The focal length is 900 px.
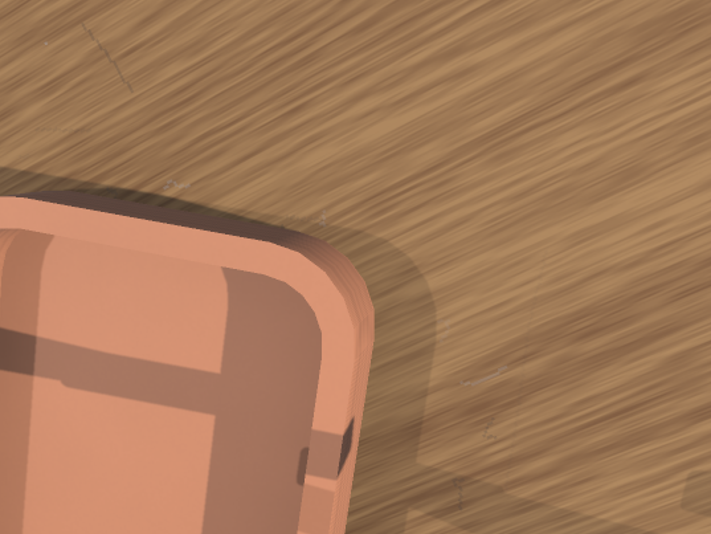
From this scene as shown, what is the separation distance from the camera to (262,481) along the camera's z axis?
166mm

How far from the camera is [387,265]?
158 mm

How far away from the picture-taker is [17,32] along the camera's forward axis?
0.17m

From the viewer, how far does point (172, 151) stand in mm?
163

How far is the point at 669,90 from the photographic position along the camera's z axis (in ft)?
0.47

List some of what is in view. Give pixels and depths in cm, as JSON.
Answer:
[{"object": "tray", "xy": [142, 419], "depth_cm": 17.0}]

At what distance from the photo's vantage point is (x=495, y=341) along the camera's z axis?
0.510 feet

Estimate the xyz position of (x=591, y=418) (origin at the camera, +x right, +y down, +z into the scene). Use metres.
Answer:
(0.041, 0.026, 0.154)

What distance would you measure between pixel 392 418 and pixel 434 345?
0.02m

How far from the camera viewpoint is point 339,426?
14.7cm

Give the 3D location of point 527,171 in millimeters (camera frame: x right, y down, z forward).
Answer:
(29, -16, 150)

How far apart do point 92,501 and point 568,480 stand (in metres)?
0.09

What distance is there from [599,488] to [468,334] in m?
0.04

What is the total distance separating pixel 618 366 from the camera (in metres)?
0.15

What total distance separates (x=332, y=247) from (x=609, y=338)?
0.165 ft
